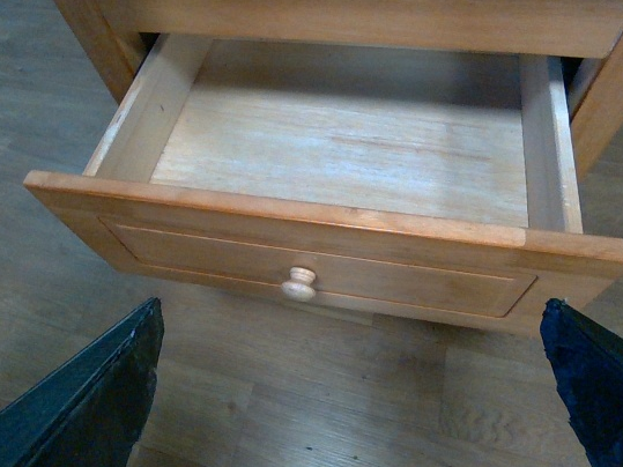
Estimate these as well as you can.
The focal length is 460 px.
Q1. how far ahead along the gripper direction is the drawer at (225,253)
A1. 19.4 cm.

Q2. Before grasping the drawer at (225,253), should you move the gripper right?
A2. No.

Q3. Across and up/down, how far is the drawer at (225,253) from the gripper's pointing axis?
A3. Left 6.6 cm / down 12.6 cm.

